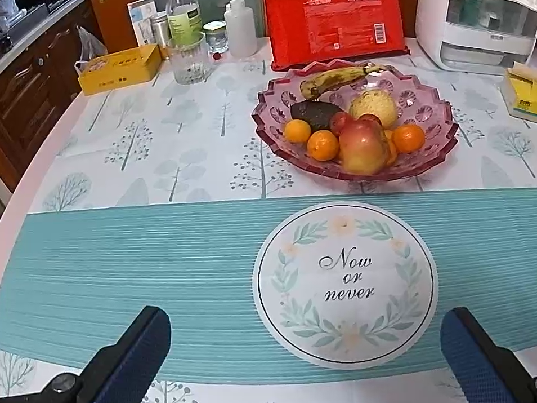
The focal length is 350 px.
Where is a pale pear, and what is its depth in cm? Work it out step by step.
Position in the image: (374, 108)
Edges: (354, 99), (397, 112)
Size in pixels = √((397 − 354)² + (112 − 99)²) = 45 px
Actual size ≈ 6.2 cm
Distance = focal length × actual size ÷ size in pixels = 350 × 6.2 ÷ 45 = 48.2 cm
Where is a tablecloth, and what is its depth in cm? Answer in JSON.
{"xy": [169, 251], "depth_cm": 39.4}
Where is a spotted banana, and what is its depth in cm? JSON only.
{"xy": [338, 80], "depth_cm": 49.3}
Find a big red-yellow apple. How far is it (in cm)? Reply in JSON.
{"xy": [364, 149], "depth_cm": 38.1}
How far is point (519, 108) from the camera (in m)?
0.529
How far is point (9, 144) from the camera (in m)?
1.030
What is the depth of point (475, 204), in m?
0.424
